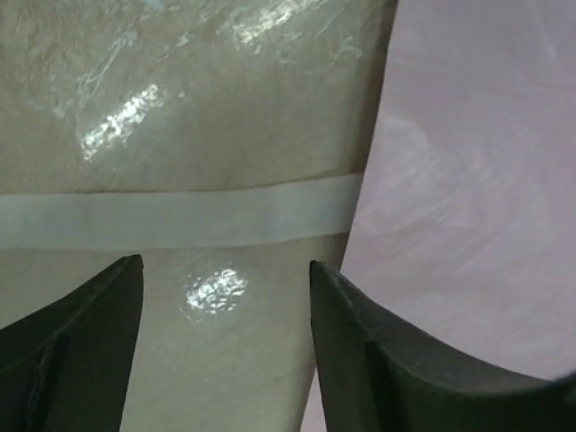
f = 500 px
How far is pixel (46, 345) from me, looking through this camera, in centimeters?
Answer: The depth is 8.1 cm.
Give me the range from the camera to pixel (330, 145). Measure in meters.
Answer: Pixel (330, 145) sits about 0.211 m away.
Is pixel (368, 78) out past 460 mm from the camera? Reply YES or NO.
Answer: NO
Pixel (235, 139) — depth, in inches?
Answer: 8.1 in.
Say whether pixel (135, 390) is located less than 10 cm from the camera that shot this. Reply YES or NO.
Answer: NO
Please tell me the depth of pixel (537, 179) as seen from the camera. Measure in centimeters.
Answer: 22.1 cm or so.
